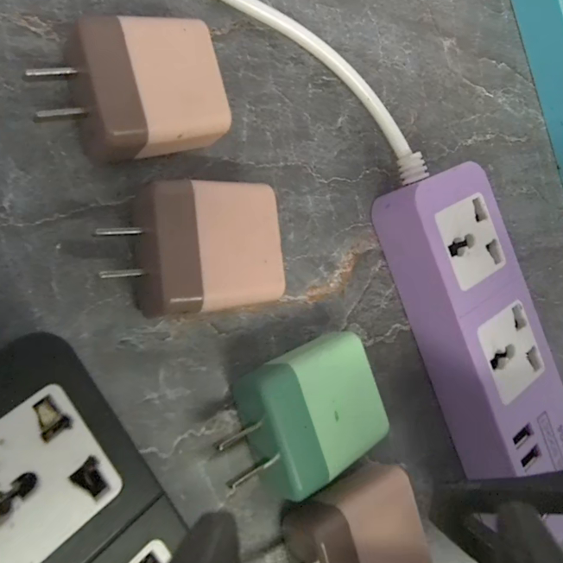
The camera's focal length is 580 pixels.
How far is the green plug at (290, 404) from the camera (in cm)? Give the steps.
Real size: about 4.4 cm
Opposite edges: (270, 361), (328, 483)
Size in the image = sqrt((328 - 270)^2 + (483 - 361)^2) = 135 px
Depth = focal length * real size / size in the image = 580 * 4.4 / 135 = 18.9 cm
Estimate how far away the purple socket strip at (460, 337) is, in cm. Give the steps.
Real size: about 5.6 cm
Opposite edges: (421, 352), (534, 310)
Size in the image = sqrt((534 - 421)^2 + (352 - 310)^2) = 121 px
Depth = focal length * real size / size in the image = 580 * 5.6 / 121 = 26.8 cm
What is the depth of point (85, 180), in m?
0.20
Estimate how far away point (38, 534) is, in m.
0.15
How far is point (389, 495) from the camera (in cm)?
21.6
